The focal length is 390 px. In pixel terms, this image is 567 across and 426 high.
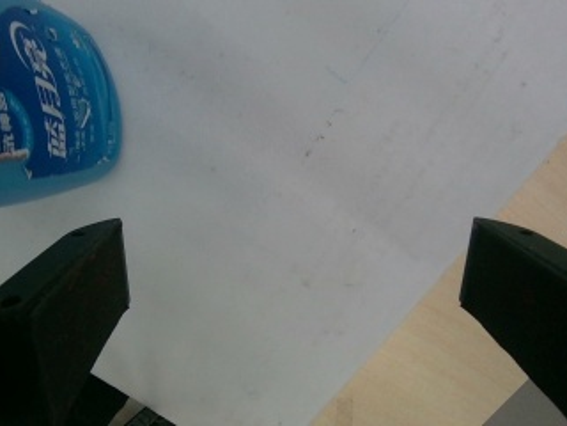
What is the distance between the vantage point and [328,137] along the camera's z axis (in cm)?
22.8

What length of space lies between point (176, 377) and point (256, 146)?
0.16 metres

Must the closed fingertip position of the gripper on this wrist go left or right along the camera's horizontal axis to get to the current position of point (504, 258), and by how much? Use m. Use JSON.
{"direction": "right", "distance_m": 0.047}

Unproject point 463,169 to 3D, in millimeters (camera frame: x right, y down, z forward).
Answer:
(107, -26, 236)

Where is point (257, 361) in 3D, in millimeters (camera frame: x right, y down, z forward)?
(-18, 99, 257)

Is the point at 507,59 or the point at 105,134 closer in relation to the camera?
the point at 105,134

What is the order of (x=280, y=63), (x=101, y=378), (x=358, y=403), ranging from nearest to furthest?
(x=280, y=63)
(x=101, y=378)
(x=358, y=403)

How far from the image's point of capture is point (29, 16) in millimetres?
143

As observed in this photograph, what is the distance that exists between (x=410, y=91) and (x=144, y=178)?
16.4cm

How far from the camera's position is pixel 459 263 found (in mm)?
268

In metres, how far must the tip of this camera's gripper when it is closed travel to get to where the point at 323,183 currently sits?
0.13

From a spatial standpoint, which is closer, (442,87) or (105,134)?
(105,134)

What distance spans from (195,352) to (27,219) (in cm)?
13.8

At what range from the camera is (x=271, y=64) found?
0.716 feet

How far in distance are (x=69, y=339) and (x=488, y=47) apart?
24.6cm

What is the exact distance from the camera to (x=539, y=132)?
234 millimetres

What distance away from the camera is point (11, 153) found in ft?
0.42

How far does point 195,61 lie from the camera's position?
0.21 m

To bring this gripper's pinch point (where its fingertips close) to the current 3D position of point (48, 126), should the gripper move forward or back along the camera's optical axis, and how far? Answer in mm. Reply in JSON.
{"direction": "forward", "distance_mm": 32}

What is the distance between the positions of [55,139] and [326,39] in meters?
0.15

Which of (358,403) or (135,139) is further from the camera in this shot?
(358,403)

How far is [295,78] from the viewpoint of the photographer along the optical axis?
22.1 cm

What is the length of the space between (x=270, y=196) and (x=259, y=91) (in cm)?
6.1

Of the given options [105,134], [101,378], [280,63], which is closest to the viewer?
[105,134]

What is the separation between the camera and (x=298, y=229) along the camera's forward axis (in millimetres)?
239

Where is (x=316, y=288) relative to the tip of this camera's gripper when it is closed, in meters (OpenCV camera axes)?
(0.019, 0.040, 0.135)

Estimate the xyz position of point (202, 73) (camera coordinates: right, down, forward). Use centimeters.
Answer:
(-4.6, -8.0, 21.7)
